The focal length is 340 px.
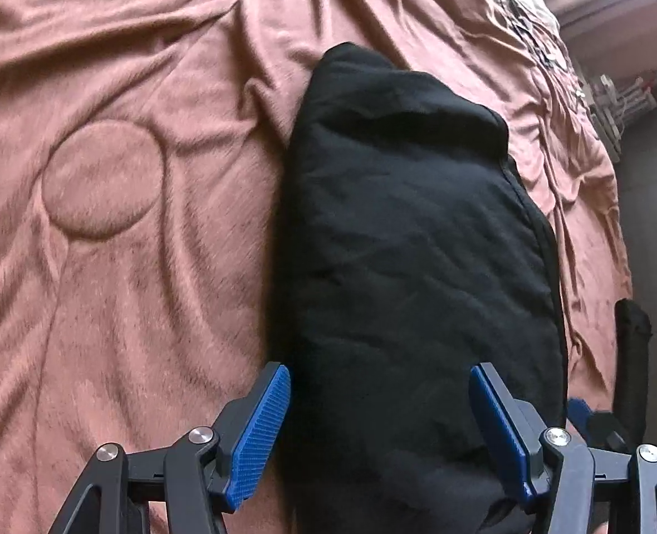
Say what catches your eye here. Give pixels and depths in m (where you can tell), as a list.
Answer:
- black pants (418, 280): 0.139 m
- brown bedspread (94, 141)

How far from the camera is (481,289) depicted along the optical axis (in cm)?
14.8

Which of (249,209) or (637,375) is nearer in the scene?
(249,209)

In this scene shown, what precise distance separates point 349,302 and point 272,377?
4.3 cm

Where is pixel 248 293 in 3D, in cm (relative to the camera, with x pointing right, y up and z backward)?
(-3.3, -1.1, -13.6)

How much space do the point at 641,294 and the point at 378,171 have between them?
1521 mm

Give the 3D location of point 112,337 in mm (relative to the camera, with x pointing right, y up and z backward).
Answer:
(-79, -24, -104)

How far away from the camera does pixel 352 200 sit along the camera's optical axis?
0.461 ft

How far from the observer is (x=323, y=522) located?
4.32 inches

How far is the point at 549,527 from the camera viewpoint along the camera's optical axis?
0.038 metres

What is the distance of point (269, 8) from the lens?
17.3 centimetres

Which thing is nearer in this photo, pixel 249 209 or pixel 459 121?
pixel 249 209

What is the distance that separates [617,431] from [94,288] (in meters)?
0.331

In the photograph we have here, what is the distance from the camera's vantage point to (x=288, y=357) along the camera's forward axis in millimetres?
129

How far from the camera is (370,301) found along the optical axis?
13.2 centimetres

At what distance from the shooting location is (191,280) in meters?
0.124

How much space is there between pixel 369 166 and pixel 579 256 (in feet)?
1.165

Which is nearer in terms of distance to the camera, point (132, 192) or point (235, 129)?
point (132, 192)
